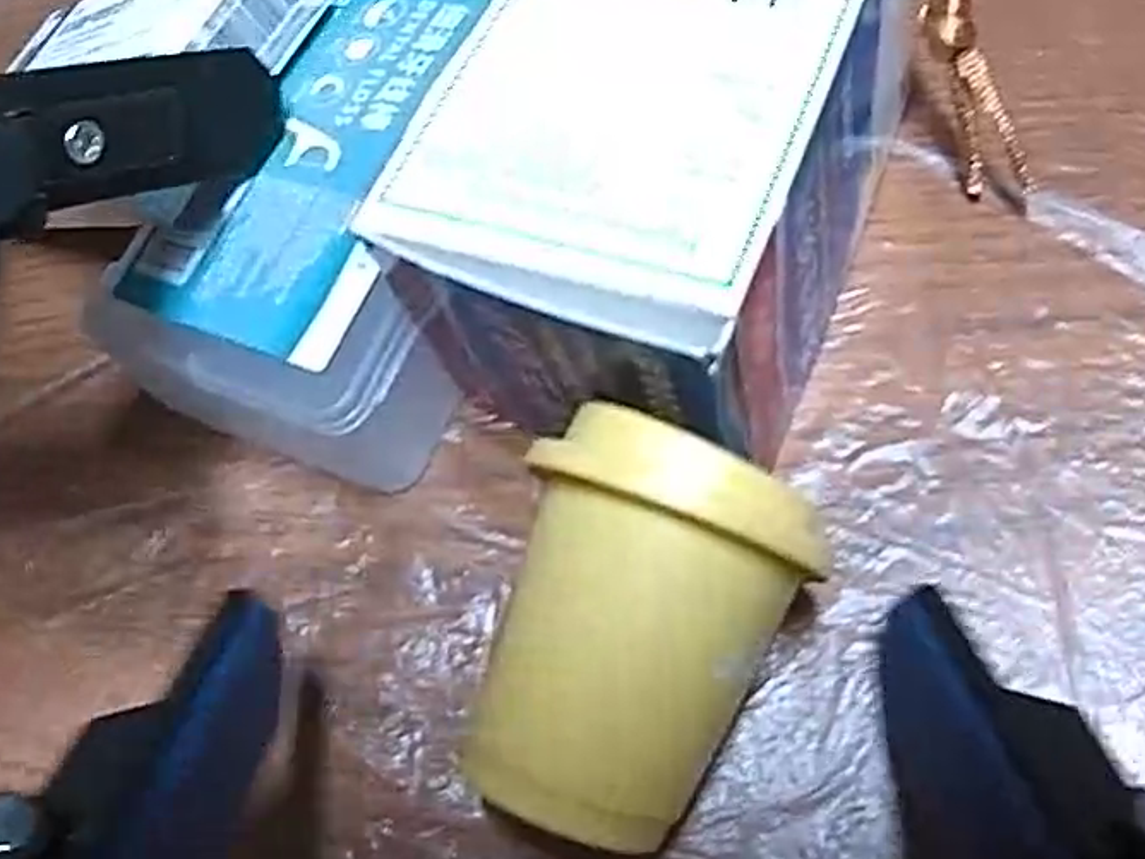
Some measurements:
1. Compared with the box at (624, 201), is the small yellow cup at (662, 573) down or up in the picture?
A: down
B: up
A: down
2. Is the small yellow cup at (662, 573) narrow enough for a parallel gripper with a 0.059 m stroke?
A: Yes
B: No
A: Yes
